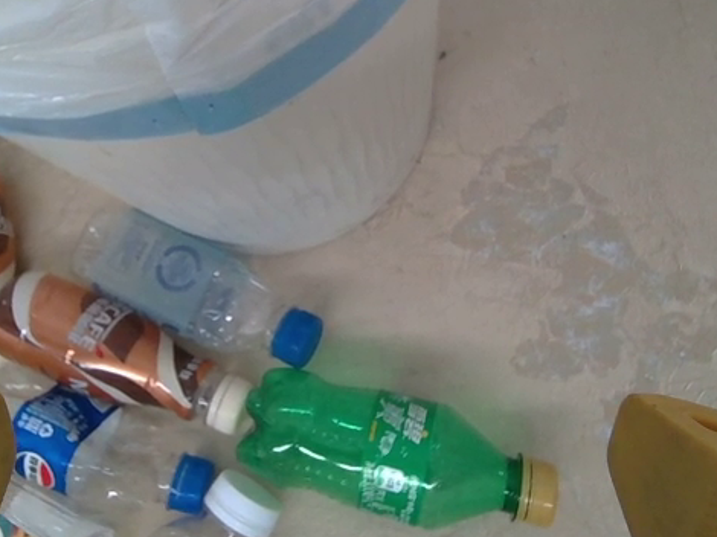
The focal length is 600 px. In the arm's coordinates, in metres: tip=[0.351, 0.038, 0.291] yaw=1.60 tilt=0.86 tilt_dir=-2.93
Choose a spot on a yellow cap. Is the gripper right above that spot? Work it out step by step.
Yellow cap: pixel (539, 491)
Spot straight below the gripper: (406, 435)
Error right in the picture: about 0.061 m
Error up in the picture: about -0.026 m
Picture right, in the arm's axes = (cos(yaw), sin(yaw)) = (cos(1.60), sin(1.60)) = (-0.029, 1.000)
Picture up, in the arm's axes = (-sin(yaw), cos(yaw)) = (-1.000, -0.029)
Move = error right * picture right + error up * picture up = 0.061 * (-0.029, 1.000) + (-0.026) * (-1.000, -0.029) = (0.024, 0.062) m
Target = tip + move = (0.351, 0.038) + (0.024, 0.062) = (0.375, 0.100) m
Length of the move = sqrt(0.024^2 + 0.062^2) = 0.066 m
Lined up (within 0.02 m)? 0.066 >= 0.02, so no
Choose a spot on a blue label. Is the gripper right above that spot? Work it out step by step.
Blue label: pixel (54, 423)
Spot straight below the gripper: (406, 435)
Error right in the picture: about -0.194 m
Error up in the picture: about 0.006 m
Picture right, in the arm's axes = (cos(yaw), sin(yaw)) = (cos(1.60), sin(1.60)) = (-0.029, 1.000)
Picture up, in the arm's axes = (-sin(yaw), cos(yaw)) = (-1.000, -0.029)
Move = error right * picture right + error up * picture up = -0.194 * (-0.029, 1.000) + 0.006 * (-1.000, -0.029) = (0.000, -0.194) m
Target = tip + move = (0.351, 0.038) + (0.000, -0.194) = (0.351, -0.156) m
Length of the move = sqrt(0.000^2 + (-0.194)^2) = 0.194 m
Lined up (within 0.02 m)? 0.194 >= 0.02, so no
